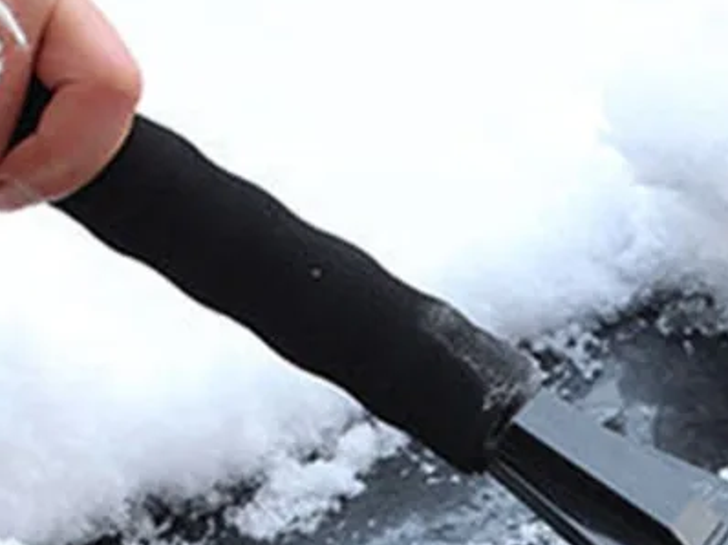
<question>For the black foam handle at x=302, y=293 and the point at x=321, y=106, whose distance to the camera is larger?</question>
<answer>the point at x=321, y=106</answer>
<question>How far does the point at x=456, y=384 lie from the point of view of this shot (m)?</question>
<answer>~0.894 m</answer>
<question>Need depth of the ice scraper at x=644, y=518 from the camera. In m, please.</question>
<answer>~0.905 m</answer>
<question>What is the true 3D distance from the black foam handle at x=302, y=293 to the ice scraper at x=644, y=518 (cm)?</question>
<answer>~9.1 cm</answer>
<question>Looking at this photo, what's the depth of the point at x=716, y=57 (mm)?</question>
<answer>~1080 mm</answer>
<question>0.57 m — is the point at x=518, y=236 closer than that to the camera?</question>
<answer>no</answer>
